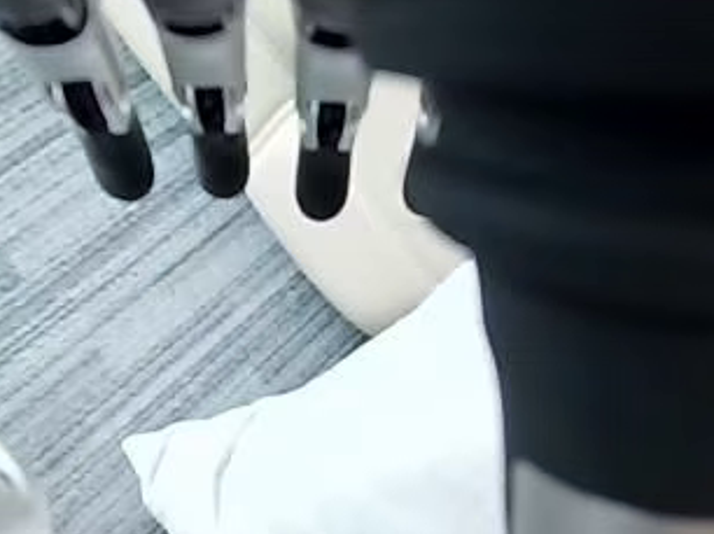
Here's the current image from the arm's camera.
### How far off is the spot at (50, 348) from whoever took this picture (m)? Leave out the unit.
0.532

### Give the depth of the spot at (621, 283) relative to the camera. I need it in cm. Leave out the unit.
4.9

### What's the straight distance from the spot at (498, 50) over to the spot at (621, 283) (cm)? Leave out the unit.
1.7

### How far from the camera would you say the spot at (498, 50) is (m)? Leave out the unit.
0.049

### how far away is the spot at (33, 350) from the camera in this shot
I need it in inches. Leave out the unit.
20.7

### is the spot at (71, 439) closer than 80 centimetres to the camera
Yes.

